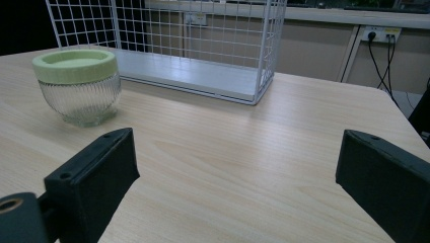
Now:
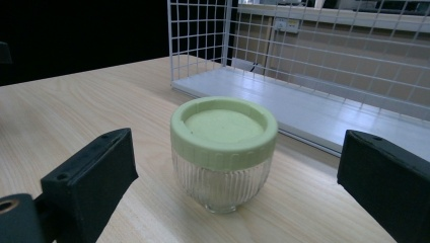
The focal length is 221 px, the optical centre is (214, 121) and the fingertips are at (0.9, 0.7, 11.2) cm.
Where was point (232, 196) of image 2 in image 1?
[95, 108]
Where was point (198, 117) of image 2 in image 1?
[62, 62]
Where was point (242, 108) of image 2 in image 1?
[96, 55]
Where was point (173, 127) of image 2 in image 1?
[33, 63]
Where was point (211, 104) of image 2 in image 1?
[72, 55]
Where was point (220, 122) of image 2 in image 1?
[78, 62]
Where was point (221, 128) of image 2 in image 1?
[80, 64]
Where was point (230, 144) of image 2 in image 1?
[82, 64]
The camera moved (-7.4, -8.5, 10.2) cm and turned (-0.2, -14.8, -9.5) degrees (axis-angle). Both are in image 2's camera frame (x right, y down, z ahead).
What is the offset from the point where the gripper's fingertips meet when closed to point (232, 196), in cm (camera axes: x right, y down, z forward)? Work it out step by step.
Same point in image 1: (95, 108)
Lens distortion: small
Corrected for the turn = (95, 108) rotated by (0.2, 14.8, 9.5) degrees = (164, 95)
Parallax in y = 95 − 196 = -101 px
Pixels from centre = 95 − 121 = -26 px
Depth = (focal length × move down − pixels from centre × move ahead) ÷ parallax = (221 × (-8.5) − (-26) × 10.2) ÷ (-101) = (-1878.5 − (-265.2)) ÷ (-101) = -1613.3 ÷ (-101) = 16.0 cm
Right of the camera = (x − centre x) × depth ÷ focal length = (232 − 214) × 16.0 ÷ 221 = 1.3 cm
Down from the camera = (y − centre y) × depth ÷ focal length = (196 − 121) × 16.0 ÷ 221 = 5.4 cm
From the fingertips = (right, down, depth) − fingertips = (1.3, 5.4, 16.0) − (0.9, 0.7, 11.2) = (0.4, 4.7, 4.8) cm
Between the fingers? no
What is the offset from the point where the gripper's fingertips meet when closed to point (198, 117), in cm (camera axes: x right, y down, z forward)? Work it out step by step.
Same point in image 1: (62, 62)
Lens distortion: small
Corrected for the turn = (62, 62) rotated by (0.2, 14.8, 9.5) degrees = (144, 51)
Parallax in y = 51 − 117 = -66 px
Pixels from centre = 51 − 121 = -70 px
Depth = (focal length × move down − pixels from centre × move ahead) ÷ parallax = (221 × (-8.5) − (-70) × 10.2) ÷ (-66) = (-1878.5 − (-714)) ÷ (-66) = -1164.5 ÷ (-66) = 17.6 cm
Right of the camera = (x − centre x) × depth ÷ focal length = (198 − 214) × 17.6 ÷ 221 = -1.3 cm
Down from the camera = (y − centre y) × depth ÷ focal length = (117 − 121) × 17.6 ÷ 221 = -0.3 cm
From the fingertips = (right, down, depth) − fingertips = (-1.3, -0.3, 17.6) − (0.9, 0.7, 11.2) = (-2.2, -1.0, 6.4) cm
Between the fingers? no
